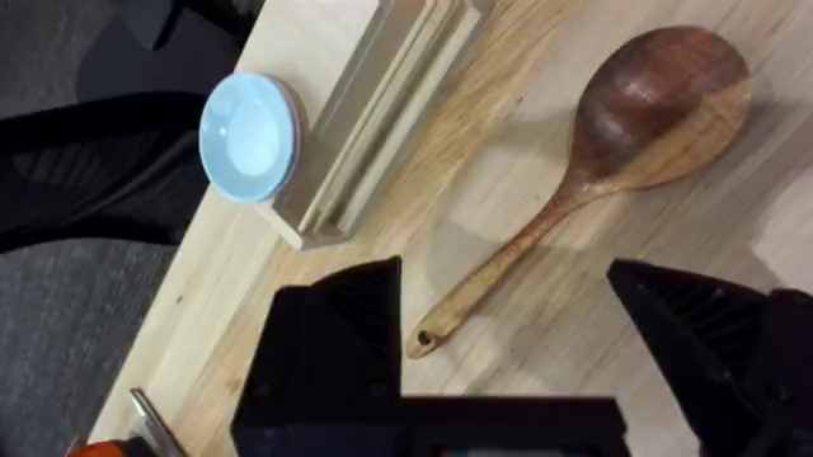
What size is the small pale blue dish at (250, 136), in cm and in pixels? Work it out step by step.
Real span ≈ 7.7 cm
Edge pixels: (249, 72), (249, 202)
Span in the image = 202 − 72 = 130 px
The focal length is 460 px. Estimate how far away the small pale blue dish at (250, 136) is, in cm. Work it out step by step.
Depth = focal length × real span / span in the image = 460 × 7.7 / 130 = 27.2 cm
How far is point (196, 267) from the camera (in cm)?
41.6
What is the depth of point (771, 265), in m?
0.22
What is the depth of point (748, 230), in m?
0.22
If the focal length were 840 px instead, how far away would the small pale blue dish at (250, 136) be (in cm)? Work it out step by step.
Depth = focal length × real span / span in the image = 840 × 7.7 / 130 = 49.8 cm
